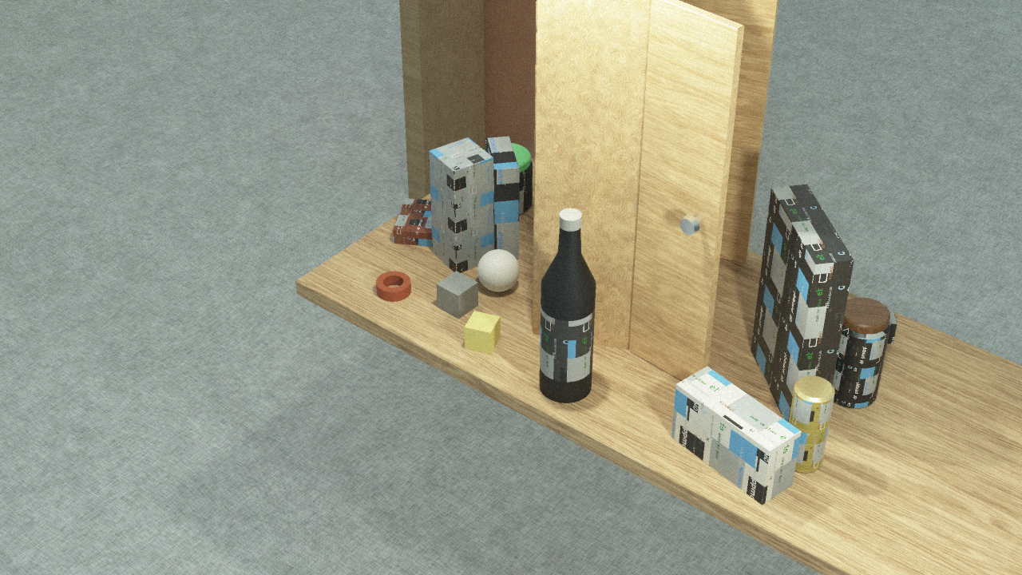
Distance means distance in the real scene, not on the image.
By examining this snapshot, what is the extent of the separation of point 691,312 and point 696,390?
134mm

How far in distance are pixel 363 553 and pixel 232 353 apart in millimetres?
701

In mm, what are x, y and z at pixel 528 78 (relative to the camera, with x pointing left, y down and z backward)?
(-43, -517, -3682)

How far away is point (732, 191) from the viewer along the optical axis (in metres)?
2.332

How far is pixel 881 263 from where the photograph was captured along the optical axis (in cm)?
366.0

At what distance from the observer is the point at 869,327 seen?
203.2cm

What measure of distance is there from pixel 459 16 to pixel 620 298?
1599mm

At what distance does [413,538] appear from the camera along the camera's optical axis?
115.13 inches

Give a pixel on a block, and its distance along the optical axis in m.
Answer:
(457, 295), 2.262 m

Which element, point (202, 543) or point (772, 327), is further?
point (202, 543)

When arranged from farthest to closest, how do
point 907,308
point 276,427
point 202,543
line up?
point 907,308 > point 276,427 > point 202,543

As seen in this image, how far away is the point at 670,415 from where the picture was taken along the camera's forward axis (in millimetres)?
2112

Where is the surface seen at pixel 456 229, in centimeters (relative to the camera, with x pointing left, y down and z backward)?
(8.6, -9.1, -232.8)

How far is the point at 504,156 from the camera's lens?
233.3 centimetres

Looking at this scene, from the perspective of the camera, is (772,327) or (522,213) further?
(522,213)

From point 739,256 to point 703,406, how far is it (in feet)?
1.558

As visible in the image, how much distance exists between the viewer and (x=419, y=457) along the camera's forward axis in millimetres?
3109

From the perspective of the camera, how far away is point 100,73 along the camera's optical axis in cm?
442.7
